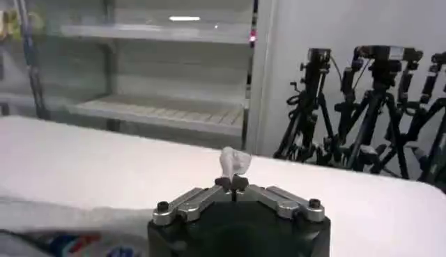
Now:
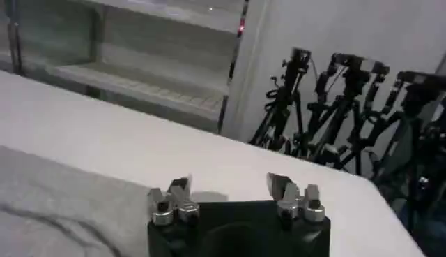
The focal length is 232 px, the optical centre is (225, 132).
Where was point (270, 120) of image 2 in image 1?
[295, 128]
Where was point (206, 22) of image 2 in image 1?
[215, 37]
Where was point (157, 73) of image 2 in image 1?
[172, 96]
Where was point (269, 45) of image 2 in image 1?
[282, 50]
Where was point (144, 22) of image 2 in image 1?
[154, 49]
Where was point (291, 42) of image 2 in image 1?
[307, 42]
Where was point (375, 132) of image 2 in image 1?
[415, 125]
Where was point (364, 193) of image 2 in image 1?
[432, 202]
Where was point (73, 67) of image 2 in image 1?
[92, 102]
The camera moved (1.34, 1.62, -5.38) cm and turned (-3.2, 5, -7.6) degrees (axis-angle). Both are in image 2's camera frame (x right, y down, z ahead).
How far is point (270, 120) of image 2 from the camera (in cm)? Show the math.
In image 1: (295, 128)
Lens distortion: small
Without the rotation = (295, 128) rotated by (3.2, -5, 7.6) degrees = (274, 123)
Parallax in x = 274 - 270 = 4 px, too small to triangulate
Depth ≈ 105.0 cm
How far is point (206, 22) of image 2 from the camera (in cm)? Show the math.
In image 1: (215, 37)
Lens distortion: small
Without the rotation = (215, 37) rotated by (3.2, -5, 7.6) degrees = (208, 19)
Parallax in y = 19 - 22 = -3 px, too small to triangulate
Depth ≈ 90.8 cm
